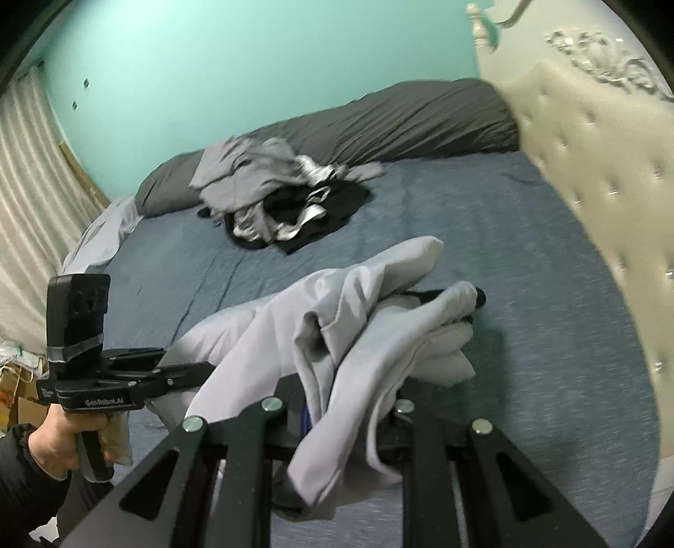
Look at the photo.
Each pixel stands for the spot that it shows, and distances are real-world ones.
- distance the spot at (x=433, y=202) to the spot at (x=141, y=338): 82.1 centimetres.
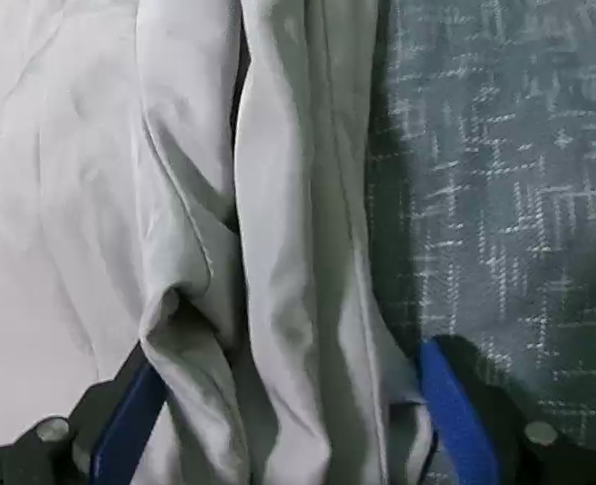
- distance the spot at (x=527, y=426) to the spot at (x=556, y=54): 9.8 centimetres.
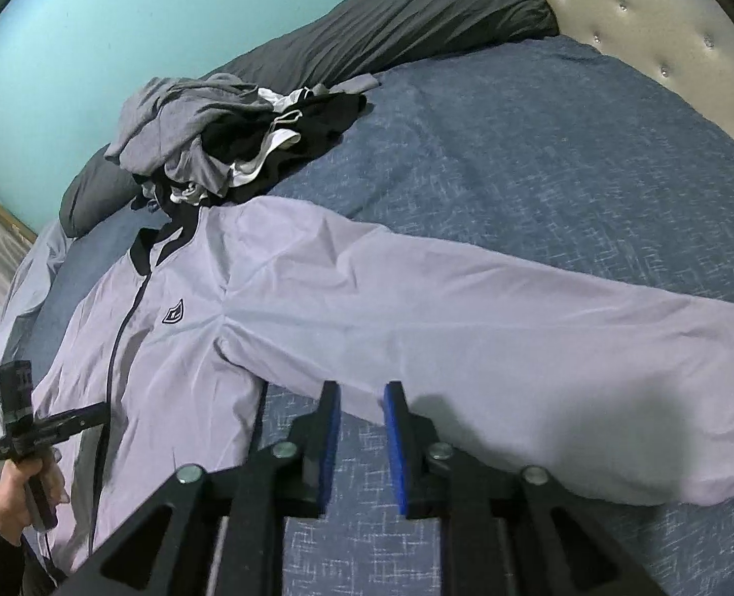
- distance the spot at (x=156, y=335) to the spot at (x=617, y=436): 42.4 centimetres.
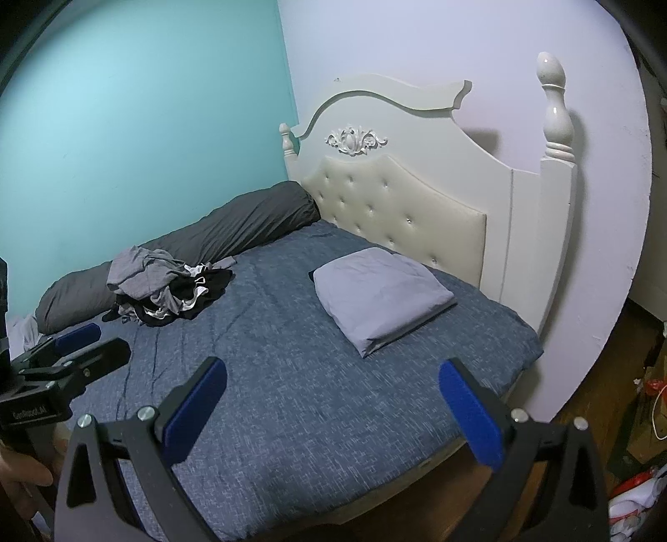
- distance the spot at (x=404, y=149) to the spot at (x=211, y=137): 101.6 centimetres.
